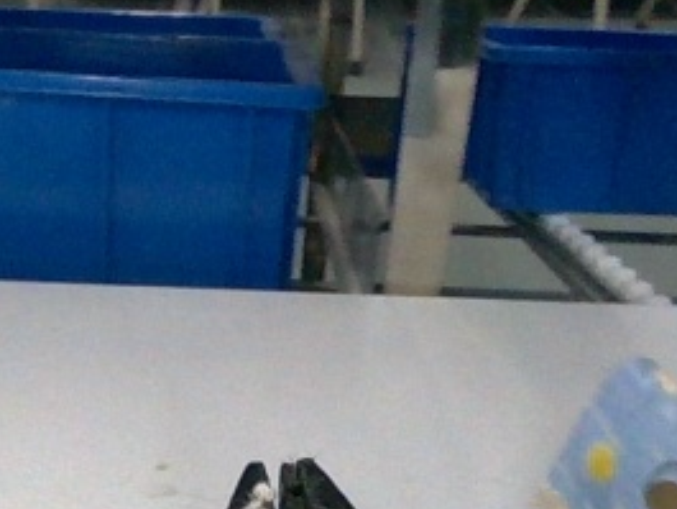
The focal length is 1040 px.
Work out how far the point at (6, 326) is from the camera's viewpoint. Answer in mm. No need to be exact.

606

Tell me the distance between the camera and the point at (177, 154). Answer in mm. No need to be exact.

705

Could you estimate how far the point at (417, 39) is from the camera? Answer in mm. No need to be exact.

625

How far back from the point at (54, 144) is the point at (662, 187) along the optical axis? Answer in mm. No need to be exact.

403

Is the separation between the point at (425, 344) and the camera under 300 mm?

No.

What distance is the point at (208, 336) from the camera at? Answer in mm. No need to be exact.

621

